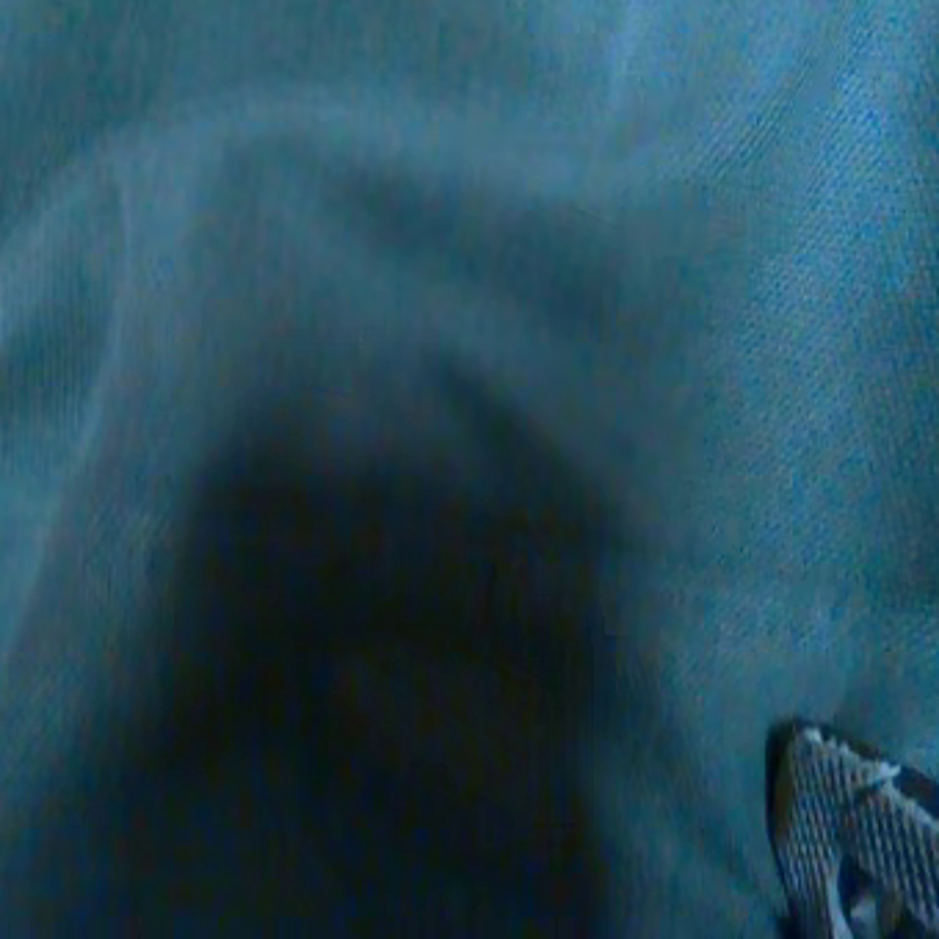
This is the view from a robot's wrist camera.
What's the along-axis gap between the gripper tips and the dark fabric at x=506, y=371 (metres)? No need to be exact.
around 0.03 m

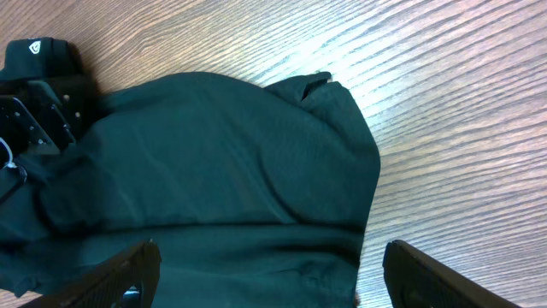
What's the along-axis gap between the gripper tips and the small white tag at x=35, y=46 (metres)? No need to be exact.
around 0.28 m

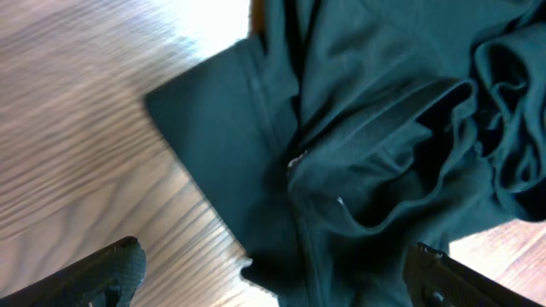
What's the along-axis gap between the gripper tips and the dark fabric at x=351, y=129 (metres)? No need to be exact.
around 0.09 m

